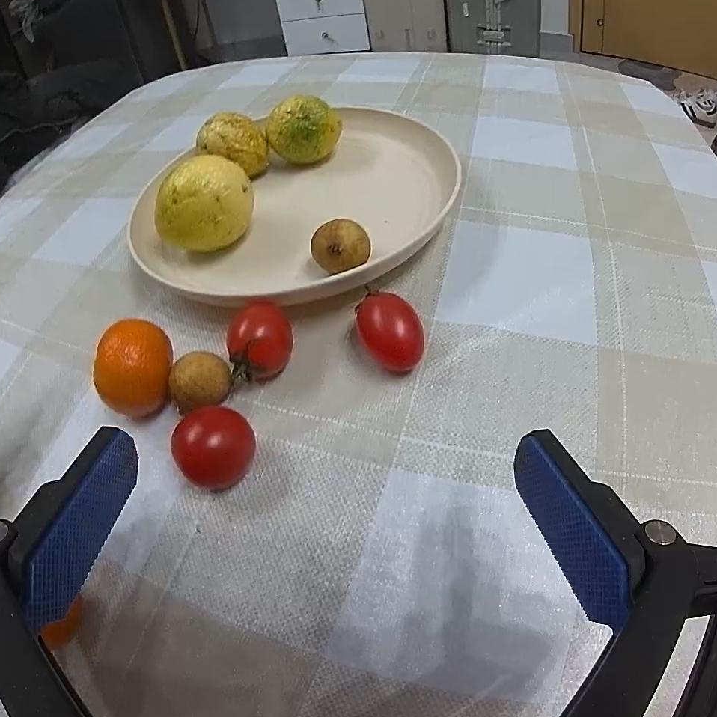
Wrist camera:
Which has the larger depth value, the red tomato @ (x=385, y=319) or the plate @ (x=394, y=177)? It would be the plate.
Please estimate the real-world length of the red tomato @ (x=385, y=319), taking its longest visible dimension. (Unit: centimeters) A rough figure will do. around 3 cm
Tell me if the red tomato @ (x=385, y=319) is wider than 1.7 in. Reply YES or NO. NO
